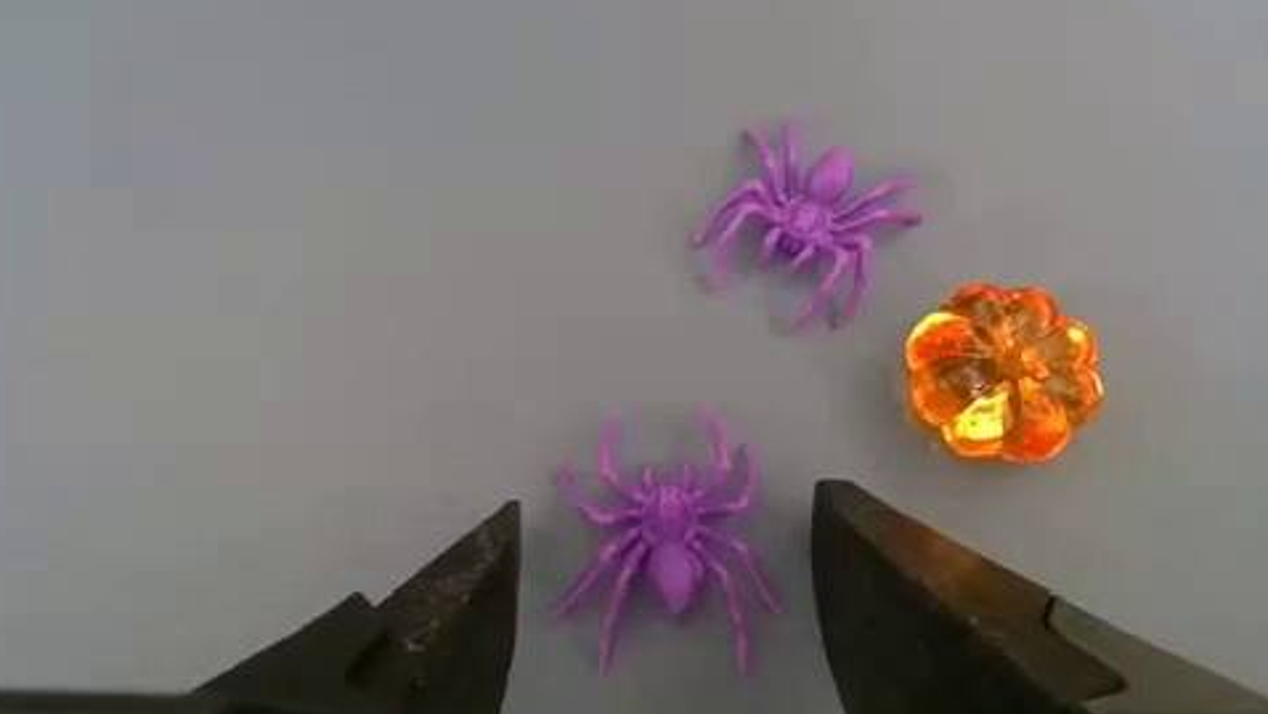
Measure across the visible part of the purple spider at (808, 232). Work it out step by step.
True span ≈ 2.2 cm
Endpoints: (731, 194), (871, 264)
Span in the image = √((871 − 731)² + (264 − 194)²) = 157 px
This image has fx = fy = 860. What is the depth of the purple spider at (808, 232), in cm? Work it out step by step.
Depth = focal length × true span / span in the image = 860 × 2.2 / 157 = 12.1 cm
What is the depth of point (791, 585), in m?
0.108
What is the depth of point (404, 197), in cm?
12.5
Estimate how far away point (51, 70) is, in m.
0.132
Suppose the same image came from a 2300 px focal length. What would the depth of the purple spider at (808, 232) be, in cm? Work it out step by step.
Depth = focal length × true span / span in the image = 2300 × 2.2 / 157 = 32.2 cm
